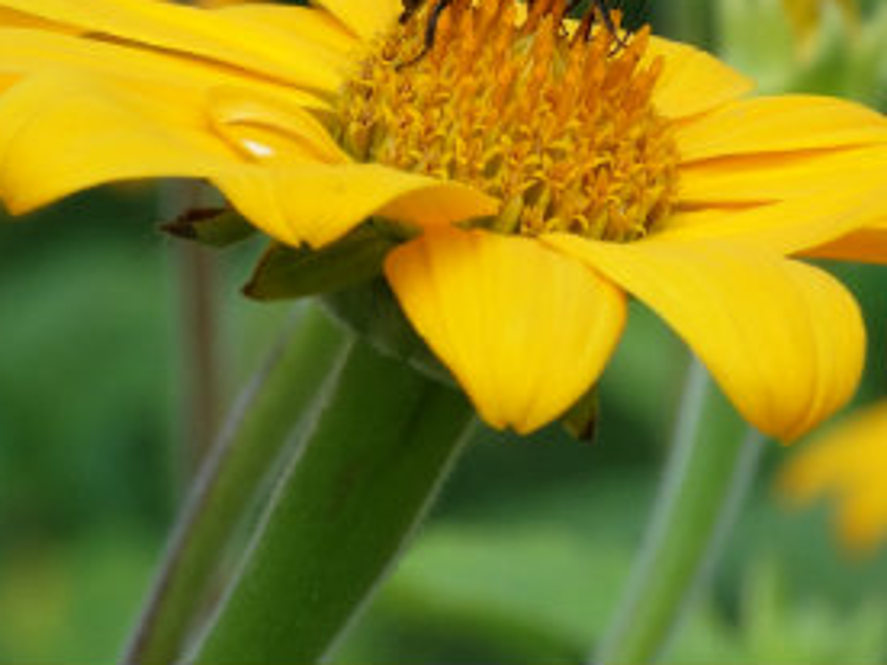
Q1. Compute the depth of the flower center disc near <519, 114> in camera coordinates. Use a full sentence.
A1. The depth of the flower center disc near <519, 114> is 9.9in.

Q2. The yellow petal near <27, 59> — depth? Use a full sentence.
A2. The depth at the yellow petal near <27, 59> is 9.0in.

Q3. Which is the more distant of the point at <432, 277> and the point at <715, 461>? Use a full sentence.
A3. Looking at the point at <432, 277> and the point at <715, 461>, the one further back is the point at <715, 461>.

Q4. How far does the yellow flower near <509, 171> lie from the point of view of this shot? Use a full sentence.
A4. The range from the camera to the yellow flower near <509, 171> is 9.7in.

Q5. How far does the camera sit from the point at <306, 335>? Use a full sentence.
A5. From where the picture was taken, the point at <306, 335> is about 9.8in away.

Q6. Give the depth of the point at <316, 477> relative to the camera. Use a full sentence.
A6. The point at <316, 477> is at a depth of 9.3in.

